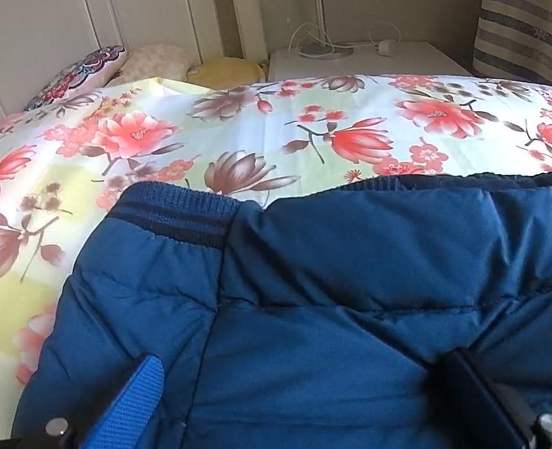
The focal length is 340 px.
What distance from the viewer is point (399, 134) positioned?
0.829 ft

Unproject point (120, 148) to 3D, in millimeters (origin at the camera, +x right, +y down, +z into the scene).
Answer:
(-146, -74, 291)

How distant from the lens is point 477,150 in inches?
8.95

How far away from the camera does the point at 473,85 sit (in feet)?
1.034

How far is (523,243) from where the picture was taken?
102 millimetres

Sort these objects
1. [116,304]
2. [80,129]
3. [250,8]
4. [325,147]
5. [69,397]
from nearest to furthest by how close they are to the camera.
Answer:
[69,397]
[116,304]
[325,147]
[80,129]
[250,8]

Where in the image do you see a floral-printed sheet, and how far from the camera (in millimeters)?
(174, 140), 301 millimeters

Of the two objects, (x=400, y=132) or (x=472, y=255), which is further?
(x=400, y=132)

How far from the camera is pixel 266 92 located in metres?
0.343

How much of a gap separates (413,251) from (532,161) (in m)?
0.197

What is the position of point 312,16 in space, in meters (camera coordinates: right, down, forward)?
(0.094, -0.631, 0.882)

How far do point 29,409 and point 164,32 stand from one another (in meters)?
1.064

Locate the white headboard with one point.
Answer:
(48, 3)

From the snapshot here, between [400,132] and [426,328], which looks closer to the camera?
[426,328]

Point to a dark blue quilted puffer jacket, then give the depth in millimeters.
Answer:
(414,315), 106 millimeters

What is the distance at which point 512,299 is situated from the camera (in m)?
0.098

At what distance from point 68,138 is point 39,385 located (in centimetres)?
26.6

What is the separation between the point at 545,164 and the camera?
20.9cm

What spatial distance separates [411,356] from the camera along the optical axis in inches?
3.90

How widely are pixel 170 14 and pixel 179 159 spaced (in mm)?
848
